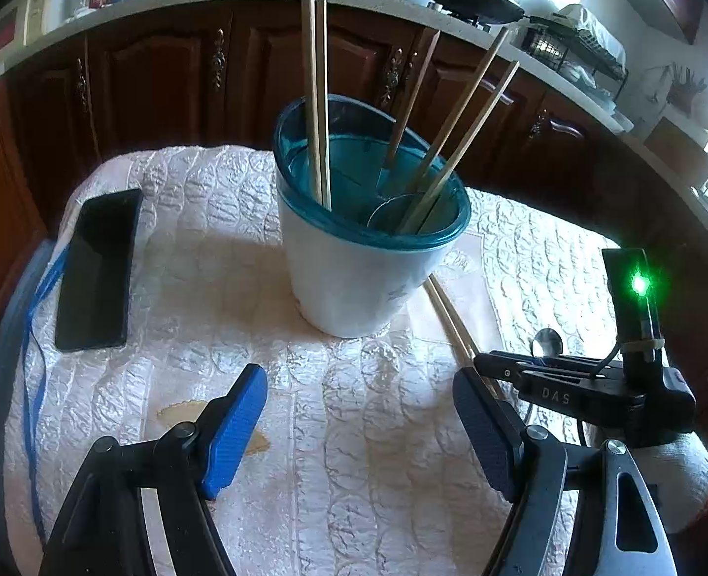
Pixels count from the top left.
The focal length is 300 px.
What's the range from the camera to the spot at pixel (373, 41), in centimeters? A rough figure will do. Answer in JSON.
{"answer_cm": 51}
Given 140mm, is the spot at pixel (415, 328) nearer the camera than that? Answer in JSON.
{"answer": false}
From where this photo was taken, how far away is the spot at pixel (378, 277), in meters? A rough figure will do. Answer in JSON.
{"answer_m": 0.16}
